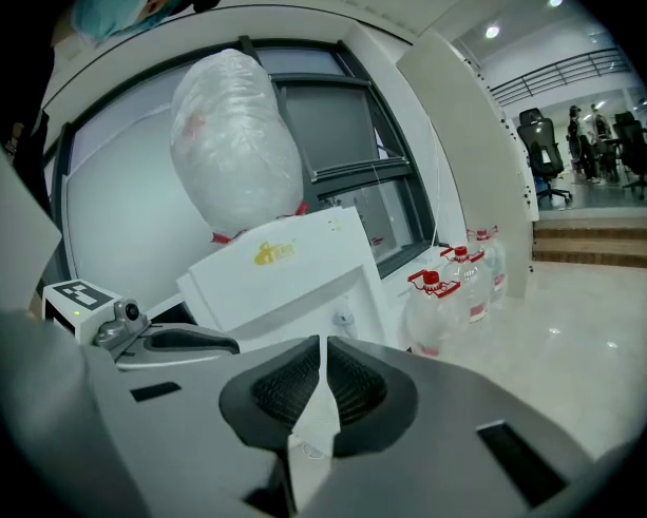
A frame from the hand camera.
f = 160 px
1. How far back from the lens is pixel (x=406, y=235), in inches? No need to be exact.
57 inches
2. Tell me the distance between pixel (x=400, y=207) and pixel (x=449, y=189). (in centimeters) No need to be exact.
48 centimeters
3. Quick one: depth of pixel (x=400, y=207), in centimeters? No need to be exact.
137 centimeters
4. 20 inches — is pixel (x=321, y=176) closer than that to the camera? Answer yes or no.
No
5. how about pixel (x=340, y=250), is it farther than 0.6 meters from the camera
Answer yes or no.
No
